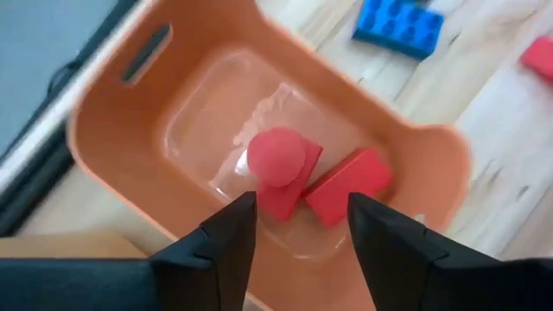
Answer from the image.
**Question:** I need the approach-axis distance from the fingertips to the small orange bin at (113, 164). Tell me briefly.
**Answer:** Approx. 0.057 m.

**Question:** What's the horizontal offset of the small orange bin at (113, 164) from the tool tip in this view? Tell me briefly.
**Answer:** Just about 0.109 m left.

